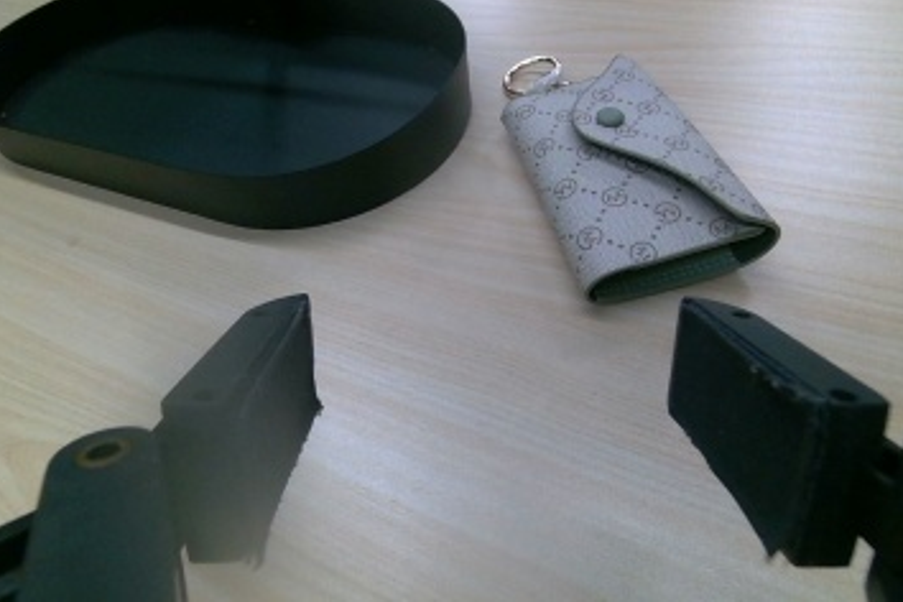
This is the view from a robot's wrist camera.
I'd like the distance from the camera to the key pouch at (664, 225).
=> 17.8 centimetres
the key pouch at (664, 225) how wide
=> 5.9 centimetres
